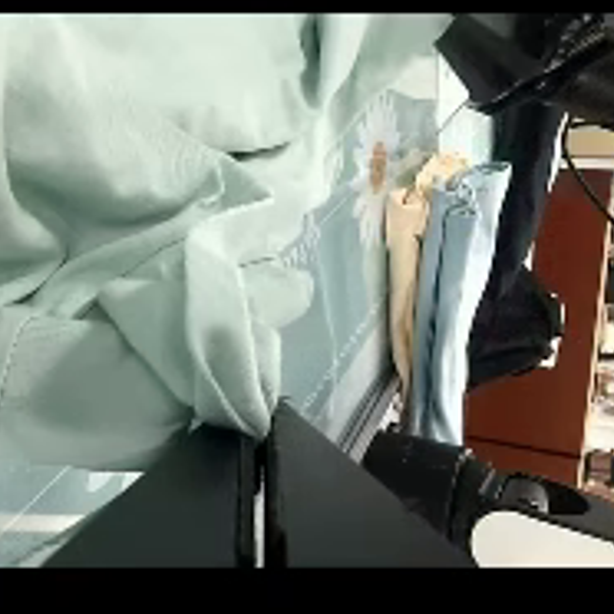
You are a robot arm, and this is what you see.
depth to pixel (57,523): 29 cm
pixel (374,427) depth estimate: 65 cm
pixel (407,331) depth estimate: 69 cm
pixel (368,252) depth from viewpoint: 60 cm
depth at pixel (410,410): 70 cm
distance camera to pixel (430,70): 70 cm
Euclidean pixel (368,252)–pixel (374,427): 15 cm
